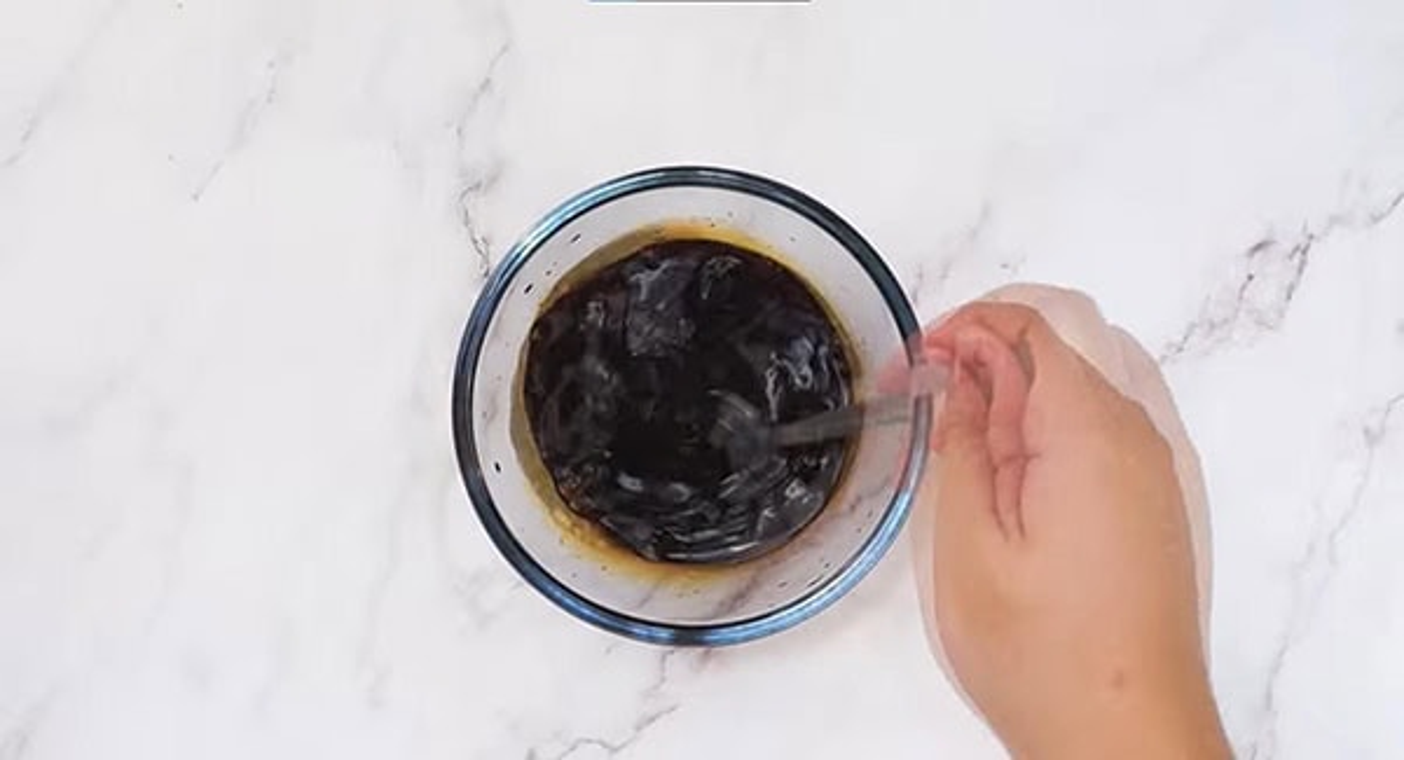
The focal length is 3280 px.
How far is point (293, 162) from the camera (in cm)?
111.5
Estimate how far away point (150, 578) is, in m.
1.10
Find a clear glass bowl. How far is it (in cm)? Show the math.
Pixel: (583, 546)
Edge pixels: (658, 639), (714, 171)
Size in the image = √((714 − 658)² + (639 − 171)²) = 471 px
Real size ≈ 15.4 cm
Depth = focal length × real size ÷ size in the image = 3280 × 15.4 ÷ 471 = 107.2 cm
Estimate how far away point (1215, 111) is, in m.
1.12
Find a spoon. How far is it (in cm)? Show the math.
Pixel: (813, 429)
Edge pixels: (707, 438), (944, 389)
Size in the image = √((944 − 707)² + (438 − 389)²) = 242 px
Real size ≈ 7.9 cm
Depth = focal length × real size ÷ size in the image = 3280 × 7.9 ÷ 242 = 107.1 cm
